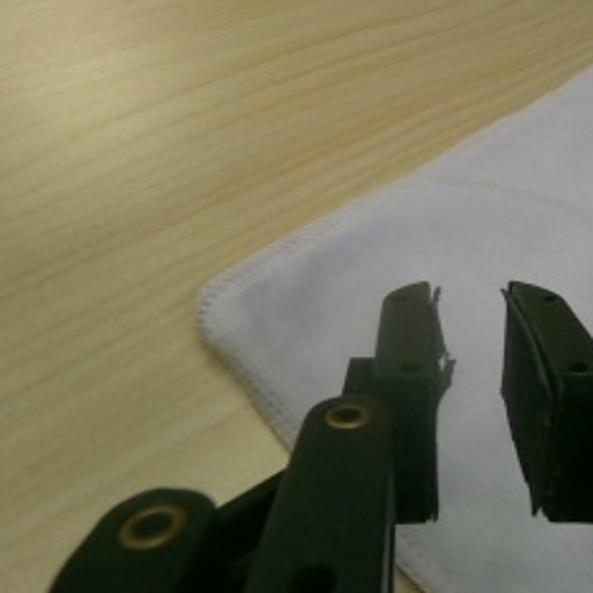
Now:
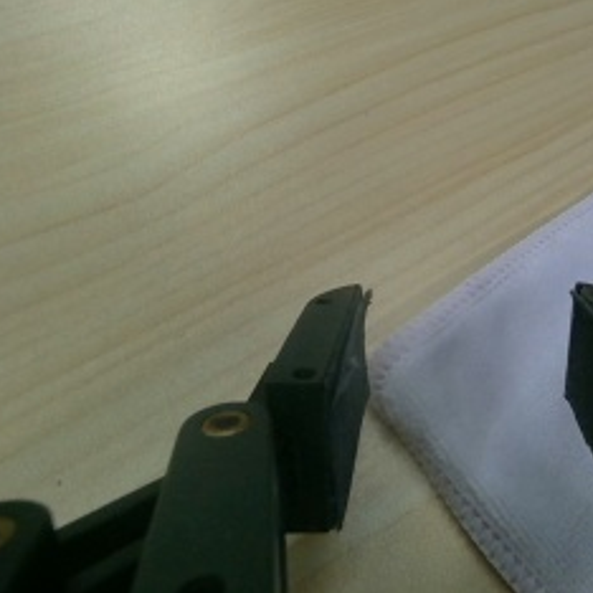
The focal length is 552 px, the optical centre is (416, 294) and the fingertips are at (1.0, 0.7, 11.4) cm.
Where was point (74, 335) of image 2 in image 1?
out of view
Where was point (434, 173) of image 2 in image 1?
[274, 156]
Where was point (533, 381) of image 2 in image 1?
[342, 316]
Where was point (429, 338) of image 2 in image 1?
[244, 280]
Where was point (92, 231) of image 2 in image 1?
out of view
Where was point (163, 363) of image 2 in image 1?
[22, 309]
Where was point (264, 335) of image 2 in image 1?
[115, 284]
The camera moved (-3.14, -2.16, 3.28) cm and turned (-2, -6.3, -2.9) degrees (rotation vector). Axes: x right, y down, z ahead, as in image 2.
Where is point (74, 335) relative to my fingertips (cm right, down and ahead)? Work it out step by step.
In image 1: out of view, so can't triangulate
Estimated depth ≈ 12.1 cm
Right of the camera = (x - centre x) × depth / focal length = (74 - 416) × 12.1 / 552 = -7.5 cm
Down from the camera = (y - centre y) × depth / focal length = (335 - 294) × 12.1 / 552 = 0.9 cm
Offset = (right, down, depth) - fingertips = (-7.5, 0.9, 12.1) - (1.0, 0.7, 11.4) = (-8.5, 0.2, 0.7) cm
Would the fingertips close on that exact spot? no
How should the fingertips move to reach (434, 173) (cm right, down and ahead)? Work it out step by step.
In image 1: (274, 156)
Lens distortion: small
With the camera's turn undone = (274, 156) rotated by (2, 6.3, 2.9) degrees = (344, 133)
Disparity in x = 344 - 434 = -90 px
Pixels from centre = 344 - 416 = -72 px
Depth = (focal length × move right - pixels from centre × move ahead) / disparity = (552 × (-3.14) - (-72) × 3.28) / (-90) = (-1733.28 - (-236.16)) / (-90) = -1497.12 / (-90) = 16.6 cm
Right of the camera = (x - centre x) × depth / focal length = (434 - 416) × 16.6 / 552 = 0.5 cm
Down from the camera = (y - centre y) × depth / focal length = (173 - 294) × 16.6 / 552 = -3.6 cm
Offset = (right, down, depth) - fingertips = (0.5, -3.6, 16.6) - (1.0, 0.7, 11.4) = (-0.5, -4.3, 5.2) cm
Would the fingertips close on that exact spot? no
